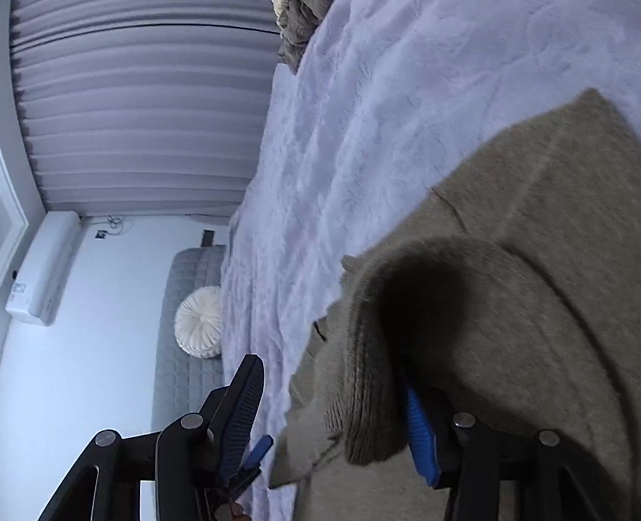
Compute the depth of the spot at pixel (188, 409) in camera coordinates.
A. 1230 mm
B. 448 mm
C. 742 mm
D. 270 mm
A.
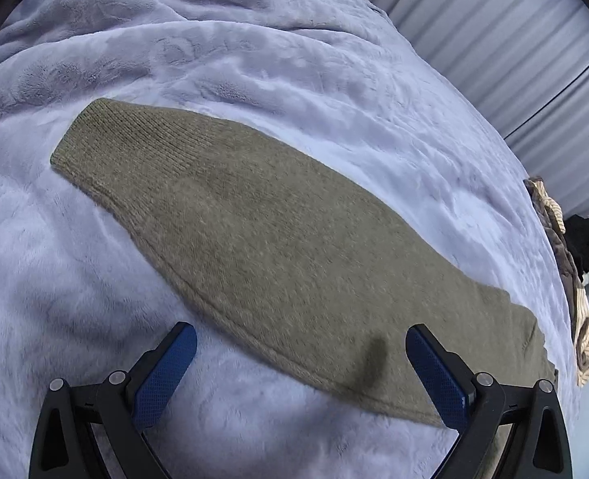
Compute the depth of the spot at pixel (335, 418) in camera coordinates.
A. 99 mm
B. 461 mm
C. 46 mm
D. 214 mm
A.
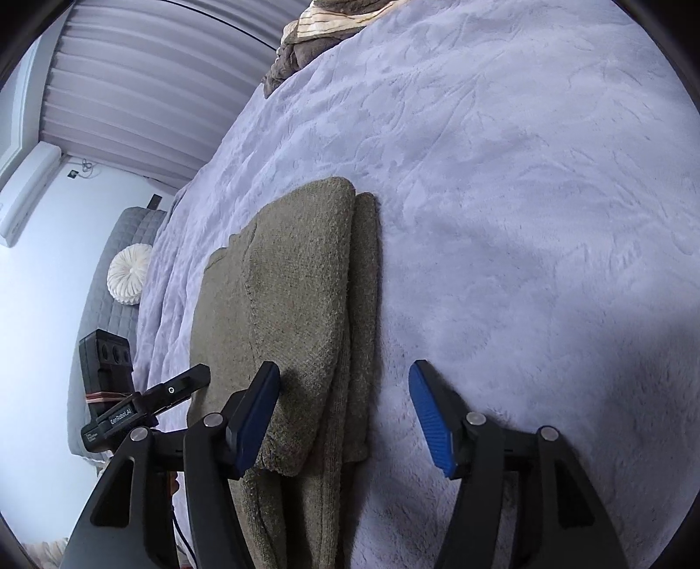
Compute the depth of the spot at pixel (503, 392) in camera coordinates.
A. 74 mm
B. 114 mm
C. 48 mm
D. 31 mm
A.
